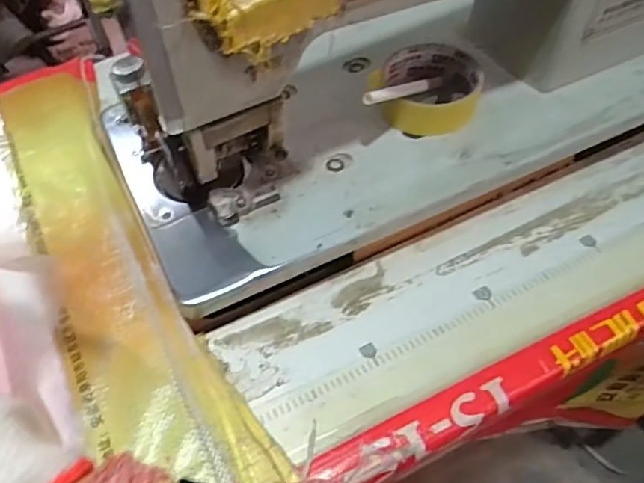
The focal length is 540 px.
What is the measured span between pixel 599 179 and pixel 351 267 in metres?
0.231

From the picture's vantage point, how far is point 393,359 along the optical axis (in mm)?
393

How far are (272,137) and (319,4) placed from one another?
10.6 centimetres

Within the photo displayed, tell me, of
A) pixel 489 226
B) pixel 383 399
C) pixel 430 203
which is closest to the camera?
pixel 383 399

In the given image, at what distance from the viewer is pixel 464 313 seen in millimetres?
418

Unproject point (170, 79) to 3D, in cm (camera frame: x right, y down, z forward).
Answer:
(-8.7, -9.2, 30.3)

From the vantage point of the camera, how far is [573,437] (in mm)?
1102

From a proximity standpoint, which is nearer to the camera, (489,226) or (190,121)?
(190,121)

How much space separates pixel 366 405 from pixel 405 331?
66 mm

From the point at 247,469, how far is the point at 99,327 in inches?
5.67

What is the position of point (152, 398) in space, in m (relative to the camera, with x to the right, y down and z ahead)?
(-0.113, 0.104, 0.346)

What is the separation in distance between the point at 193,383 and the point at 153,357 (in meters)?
0.034

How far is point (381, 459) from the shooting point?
1.157ft

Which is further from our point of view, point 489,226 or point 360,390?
point 489,226

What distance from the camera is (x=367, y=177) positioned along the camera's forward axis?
1.410ft

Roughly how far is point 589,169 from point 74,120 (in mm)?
471

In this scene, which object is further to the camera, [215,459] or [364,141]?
[364,141]

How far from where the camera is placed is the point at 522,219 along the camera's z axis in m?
0.471

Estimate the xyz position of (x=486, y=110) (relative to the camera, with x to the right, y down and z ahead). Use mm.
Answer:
(132, -107, 464)

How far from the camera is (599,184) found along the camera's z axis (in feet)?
1.621

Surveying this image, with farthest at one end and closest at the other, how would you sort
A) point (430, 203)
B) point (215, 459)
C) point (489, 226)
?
point (489, 226) > point (430, 203) > point (215, 459)

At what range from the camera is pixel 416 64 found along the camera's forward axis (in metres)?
0.491

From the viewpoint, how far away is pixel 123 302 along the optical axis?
0.381 meters
